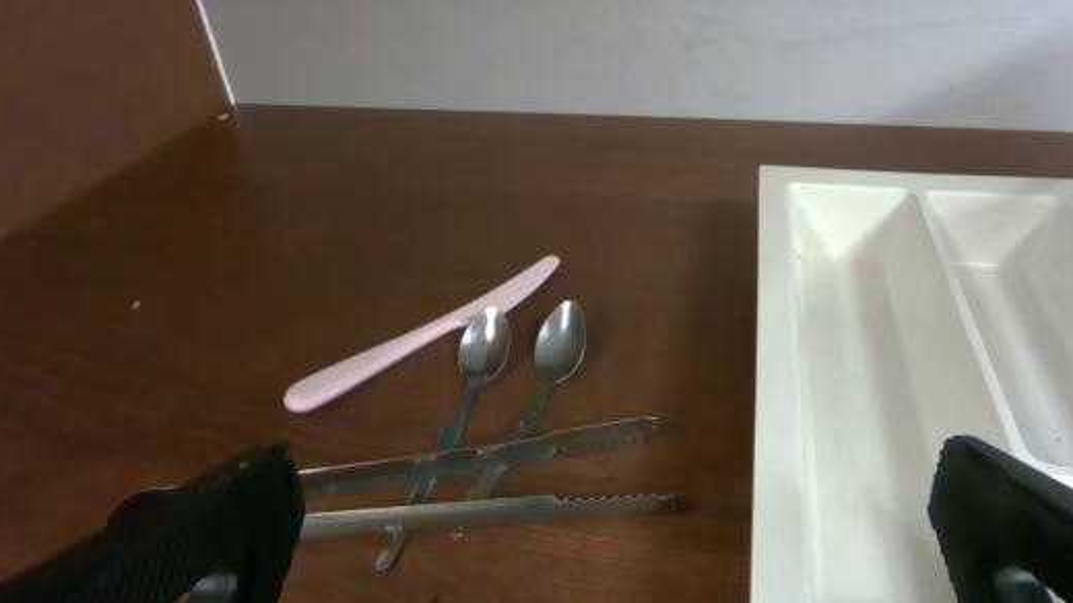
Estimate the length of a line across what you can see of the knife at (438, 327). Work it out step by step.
Actual span ≈ 16.6 cm
Edges: (285, 405), (554, 270)
Span in pixels = √((554 - 285)² + (405 - 270)²) = 301 px
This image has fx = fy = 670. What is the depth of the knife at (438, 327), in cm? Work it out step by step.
Distance from the camera = focal length × actual span / span in pixels = 670 × 16.6 / 301 = 37.0 cm
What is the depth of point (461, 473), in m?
0.30
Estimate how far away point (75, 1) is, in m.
0.54
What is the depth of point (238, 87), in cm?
69.2
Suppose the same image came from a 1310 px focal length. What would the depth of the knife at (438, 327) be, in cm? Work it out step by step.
Distance from the camera = focal length × actual span / span in pixels = 1310 × 16.6 / 301 = 72.2 cm
